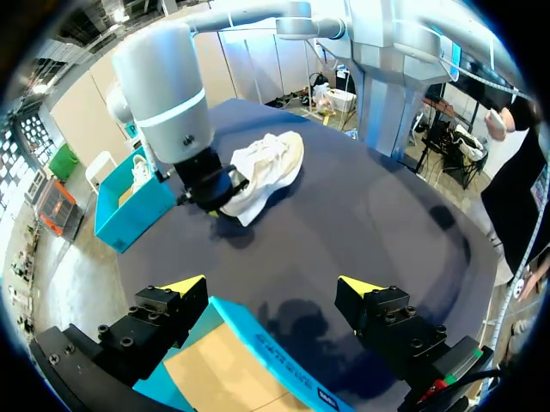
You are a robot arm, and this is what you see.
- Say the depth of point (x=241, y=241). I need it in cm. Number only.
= 44.3
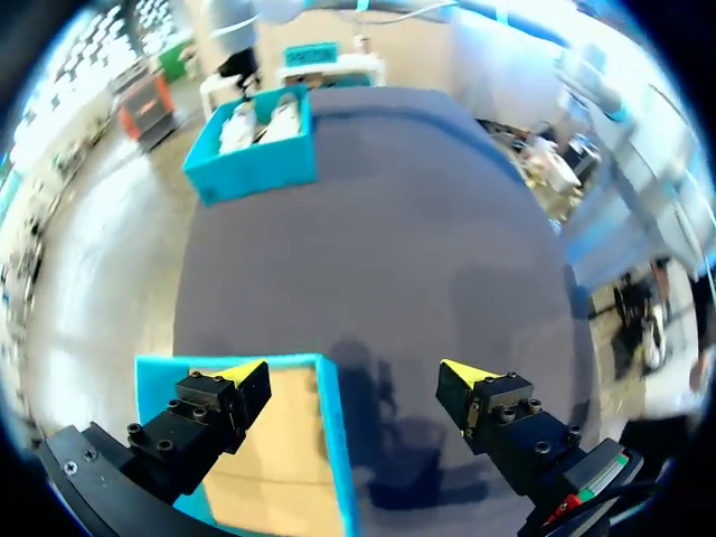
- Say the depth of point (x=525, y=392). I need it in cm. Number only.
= 6.3
